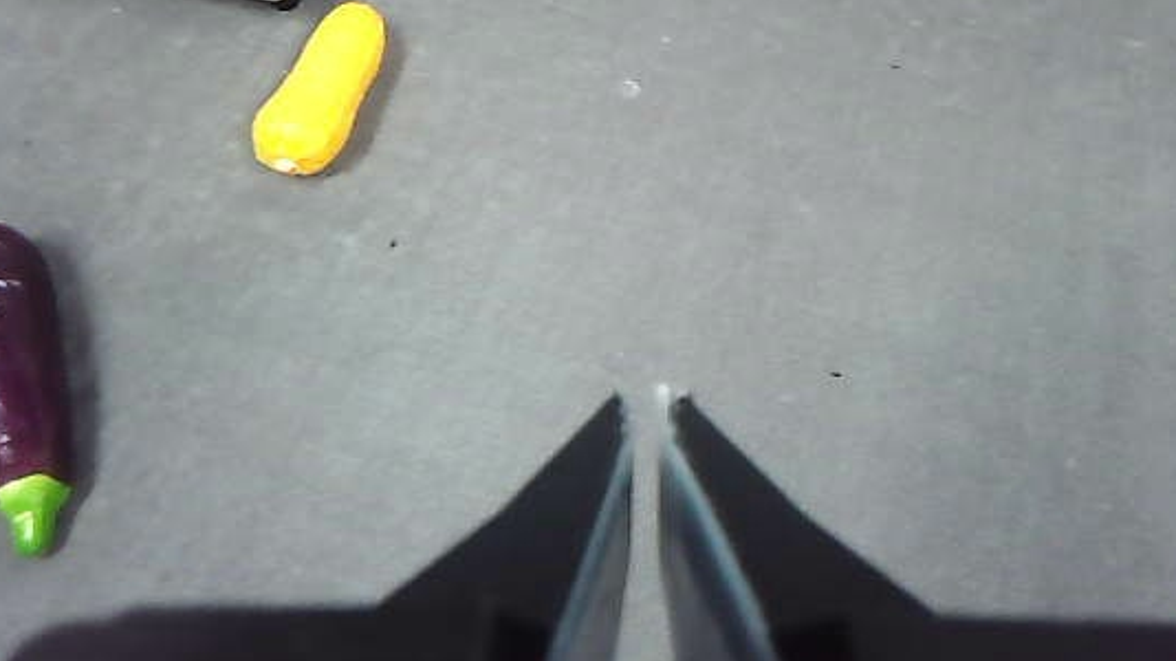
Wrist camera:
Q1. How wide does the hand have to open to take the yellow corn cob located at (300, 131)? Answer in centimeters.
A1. 4.1

